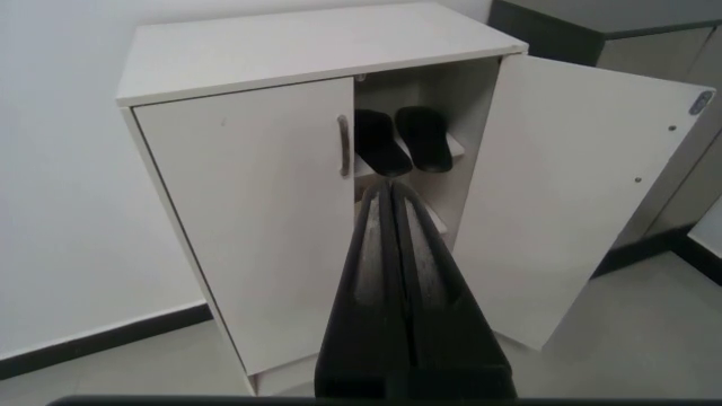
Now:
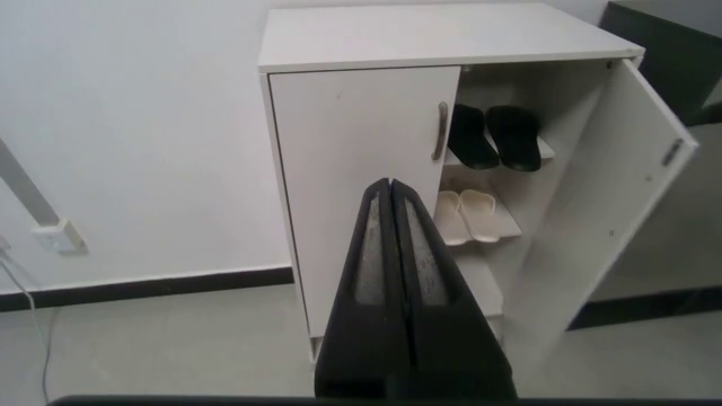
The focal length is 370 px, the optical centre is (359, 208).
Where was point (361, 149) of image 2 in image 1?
[261, 175]
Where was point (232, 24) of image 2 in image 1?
[97, 46]
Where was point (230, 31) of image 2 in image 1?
[96, 54]
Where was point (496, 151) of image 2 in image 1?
[409, 155]
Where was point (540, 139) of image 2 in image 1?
[450, 137]
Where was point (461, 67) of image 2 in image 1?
[355, 77]
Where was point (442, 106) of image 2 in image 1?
[342, 119]
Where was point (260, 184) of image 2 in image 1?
[166, 218]
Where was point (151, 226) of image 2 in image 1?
[40, 284]
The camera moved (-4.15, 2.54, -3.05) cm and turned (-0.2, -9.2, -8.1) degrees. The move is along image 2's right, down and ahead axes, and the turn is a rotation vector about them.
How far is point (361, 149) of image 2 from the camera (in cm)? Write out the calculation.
In image 1: (261, 175)
Lens distortion: small
With the camera's turn undone = (261, 175) rotated by (0.2, 9.2, 8.1) degrees = (328, 166)
Shift in x = 328 − 361 = -33 px
Pixels from centre = 328 − 359 = -31 px
Depth = (focal length × move right − pixels from centre × move ahead) ÷ shift = (370 × (-4.15) − (-31) × (-3.05)) ÷ (-33) = (-1535.5 − 94.55) ÷ (-33) = -1630.05 ÷ (-33) = 49.4 cm
